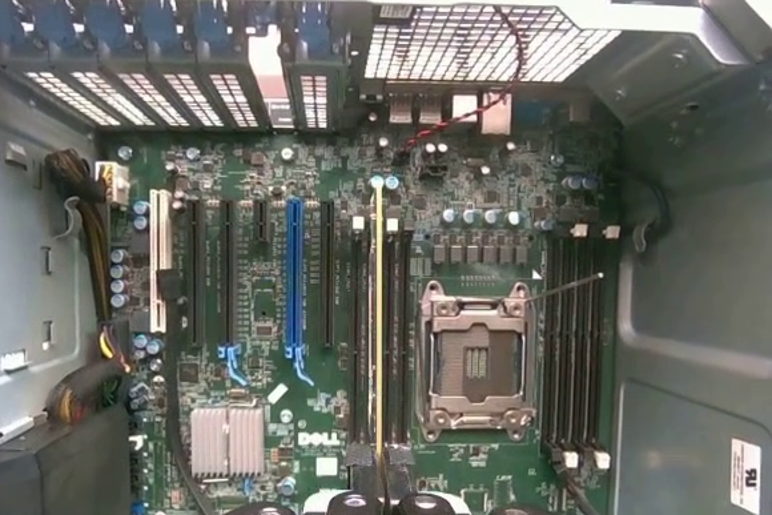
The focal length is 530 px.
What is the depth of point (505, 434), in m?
0.34
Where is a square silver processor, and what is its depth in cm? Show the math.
Position in the image: (474, 363)
Edges: (475, 298), (475, 429)
Apparent size = 429 - 298 = 131 px
True size ≈ 8.3 cm
Distance = focal length * true size / apparent size = 530 * 8.3 / 131 = 33.6 cm
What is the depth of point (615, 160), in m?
0.33
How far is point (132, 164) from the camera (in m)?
0.32
